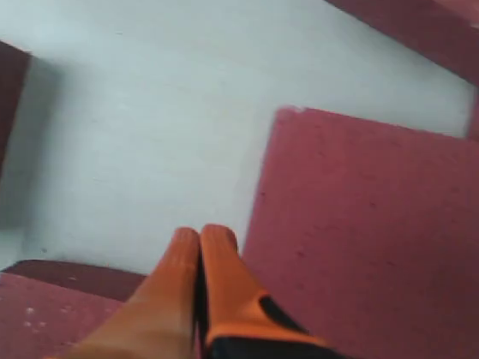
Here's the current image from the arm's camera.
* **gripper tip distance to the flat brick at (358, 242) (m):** 0.121
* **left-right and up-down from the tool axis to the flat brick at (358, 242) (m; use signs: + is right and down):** (0.079, 0.047)
